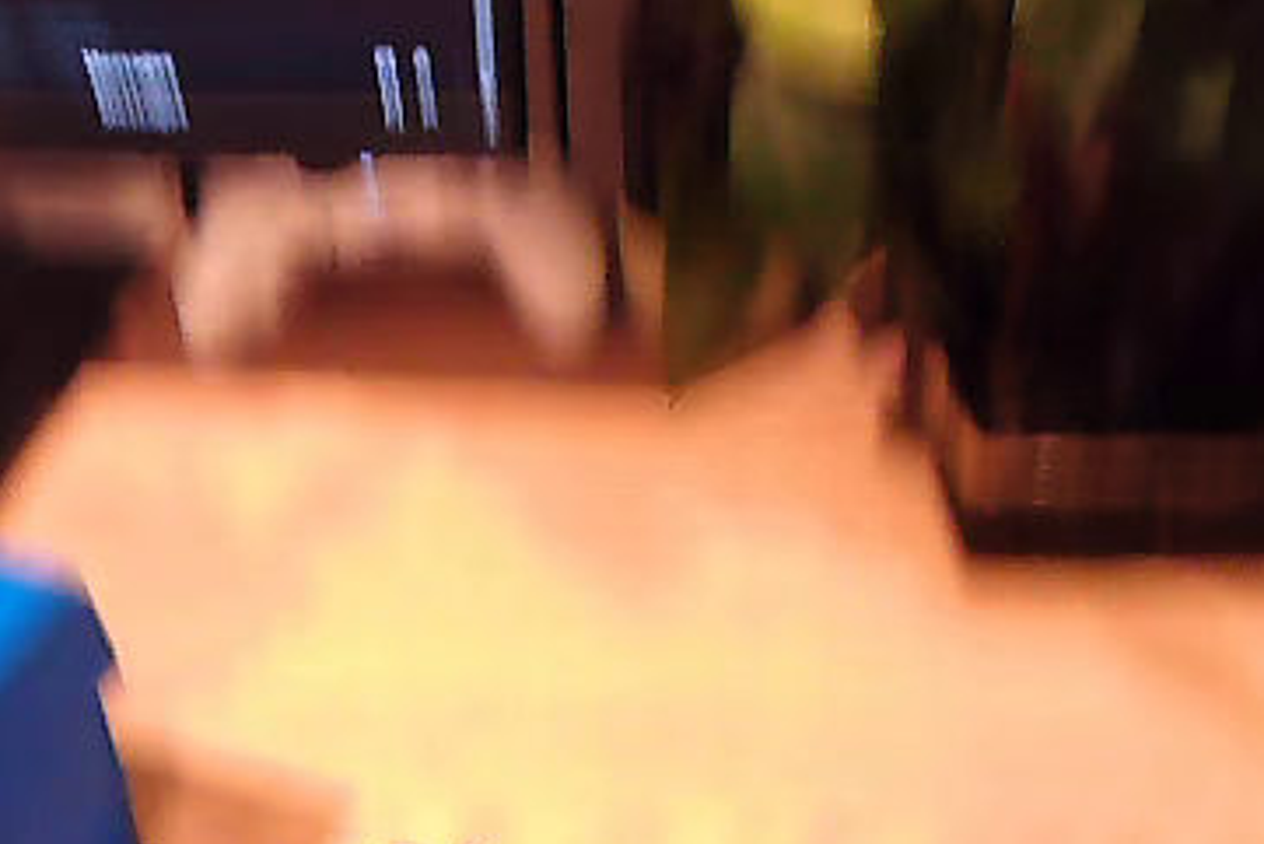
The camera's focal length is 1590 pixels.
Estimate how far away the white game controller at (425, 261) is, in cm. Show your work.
Physical size ~ 15.6 cm
Edges: (180, 259), (604, 263)
Size in pixels = sqrt((604 - 180)**2 + (263 - 259)**2) = 424 px
Distance from the camera = focal length * physical size / size in pixels = 1590 * 15.6 / 424 = 58.5 cm
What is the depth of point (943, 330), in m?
0.48
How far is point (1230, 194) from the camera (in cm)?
40.6
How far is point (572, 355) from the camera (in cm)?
57.7
